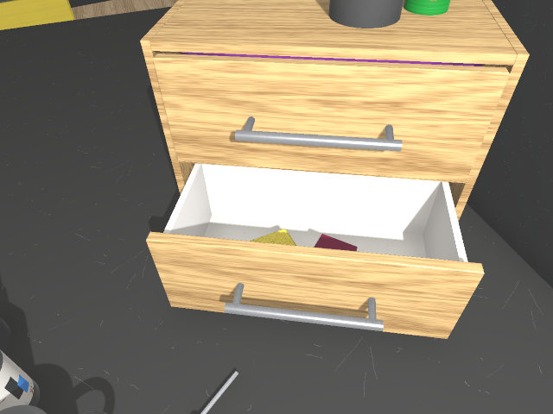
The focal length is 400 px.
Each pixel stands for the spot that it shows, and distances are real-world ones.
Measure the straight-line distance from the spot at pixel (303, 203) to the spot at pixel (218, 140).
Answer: Close to 170 millimeters.
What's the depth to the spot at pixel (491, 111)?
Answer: Maybe 384 millimeters.
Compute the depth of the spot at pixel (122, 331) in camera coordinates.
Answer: About 493 millimeters from the camera.
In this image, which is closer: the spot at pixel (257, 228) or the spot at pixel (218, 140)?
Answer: The spot at pixel (218, 140) is nearer.
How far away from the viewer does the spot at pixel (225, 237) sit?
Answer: Looks like 582 millimeters.
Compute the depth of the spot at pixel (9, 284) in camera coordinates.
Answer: 547 millimeters, roughly.
